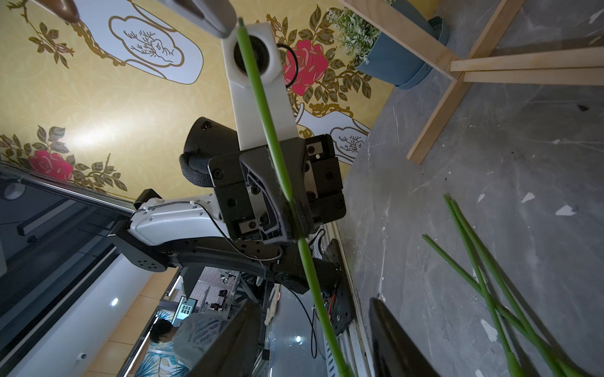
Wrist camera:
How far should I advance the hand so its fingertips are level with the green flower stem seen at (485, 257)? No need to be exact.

Close to 11 cm.

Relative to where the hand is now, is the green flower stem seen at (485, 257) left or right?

It's right for the green flower stem seen at (485, 257).

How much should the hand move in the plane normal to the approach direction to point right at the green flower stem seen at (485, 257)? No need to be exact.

In the gripper's own frame, pointing the fingers straight at the green flower stem seen at (485, 257) calls for a shift of 18 cm right and 7 cm down.

